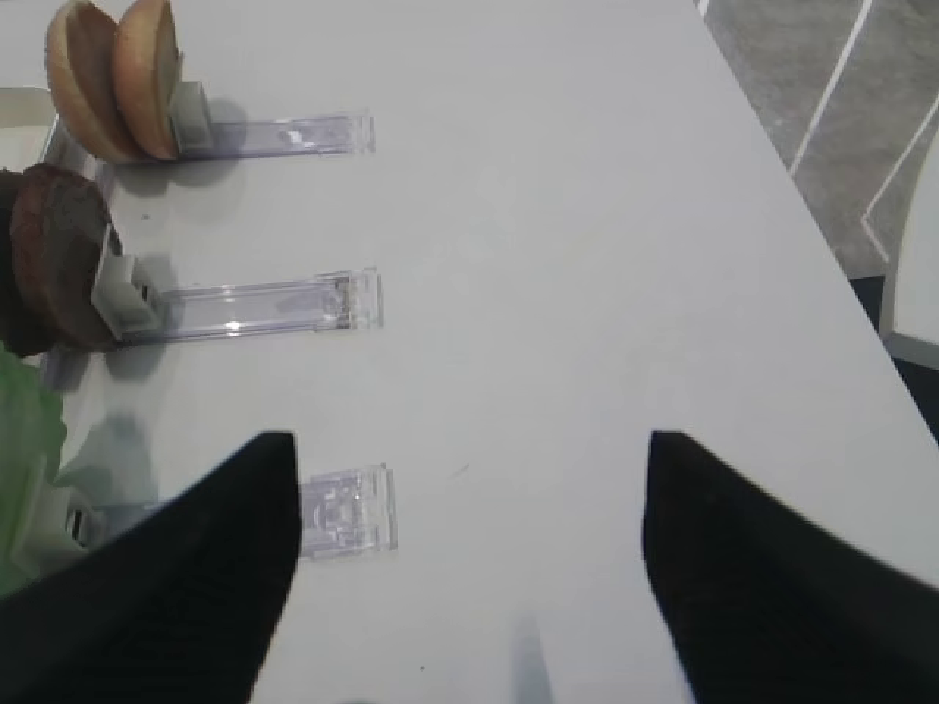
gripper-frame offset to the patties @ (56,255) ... left by 18.8cm, down by 2.2cm and forward by 21.5cm
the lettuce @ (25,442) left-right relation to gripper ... left
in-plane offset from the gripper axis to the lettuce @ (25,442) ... left by 18.1cm and down by 8.3cm
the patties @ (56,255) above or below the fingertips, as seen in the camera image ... above
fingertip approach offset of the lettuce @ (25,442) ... 15.4cm
